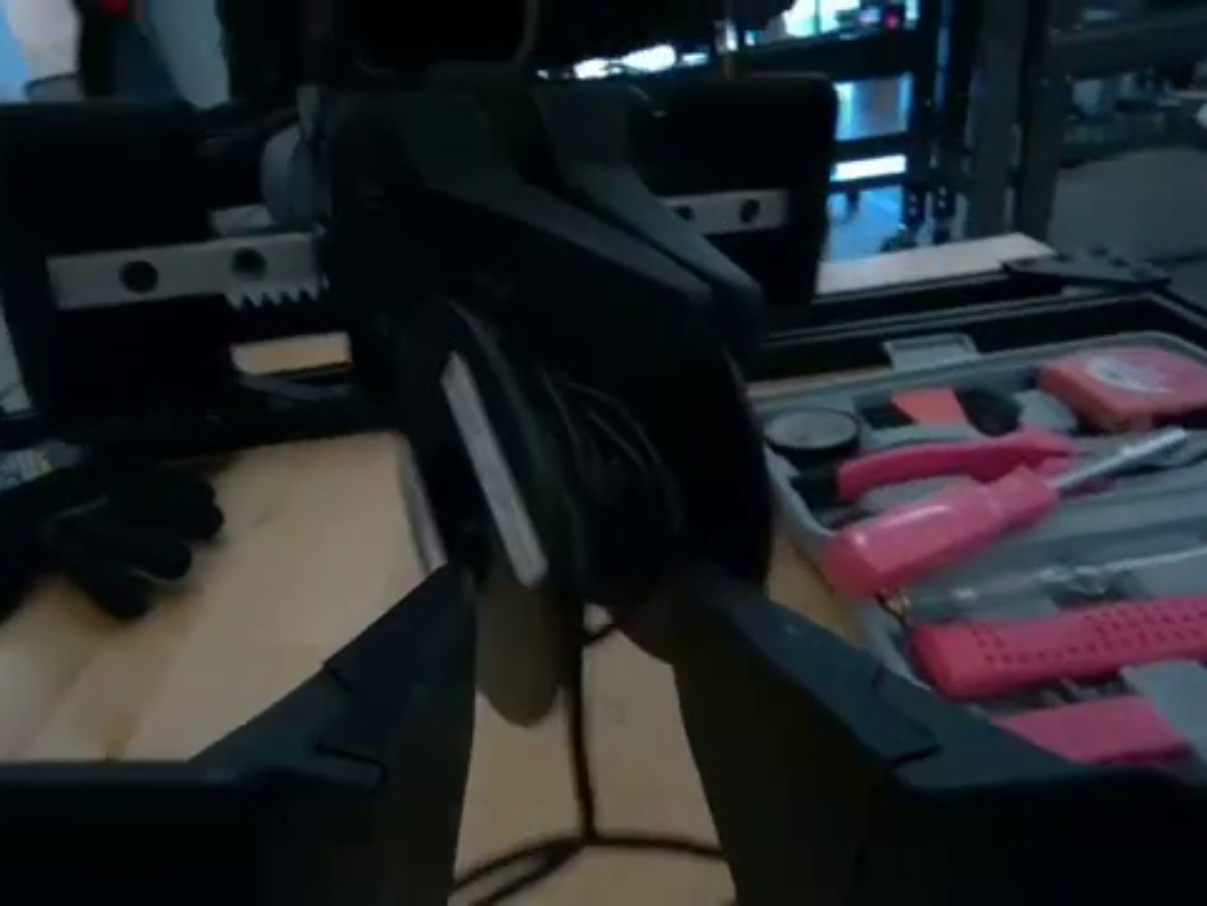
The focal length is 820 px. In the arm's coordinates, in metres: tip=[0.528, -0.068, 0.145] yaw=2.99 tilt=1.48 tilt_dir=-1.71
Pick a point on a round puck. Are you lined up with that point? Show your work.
Round puck: pixel (815, 436)
Spot straight below the gripper: (573, 594)
Gap right in the picture ≈ 0.116 m
Gap up in the picture ≈ 0.238 m
Picture right, in the arm's axes = (cos(yaw), sin(yaw)) = (cos(2.99), sin(2.99)) = (-0.989, 0.151)
Picture up, in the arm's axes = (-sin(yaw), cos(yaw)) = (-0.151, -0.989)
Move = gap right · picture right + gap up · picture up = 0.116 · (-0.989, 0.151) + 0.238 · (-0.151, -0.989) = (-0.151, -0.218) m
Target = tip + move = (0.528, -0.068) + (-0.151, -0.218) = (0.377, -0.286) m
Distance to move = √((-0.151)² + (-0.218)²) = 0.265 m
Lined up (within 0.02 m)? 0.265 ≥ 0.02, so no
